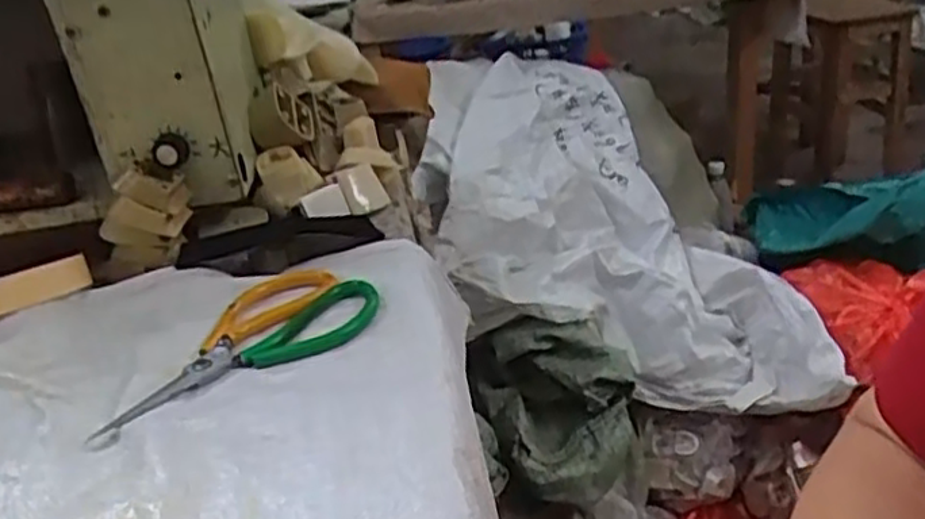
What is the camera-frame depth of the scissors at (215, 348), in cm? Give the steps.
Edges: (89, 436), (378, 312)
Real size parallel to the image plane: about 20.2 cm
Size in pixels = sqrt((378 - 89)^2 + (436 - 312)^2) = 314 px
Focal length: about 830 px
Distance = focal length * real size / size in pixels = 830 * 20.2 / 314 = 53.4 cm
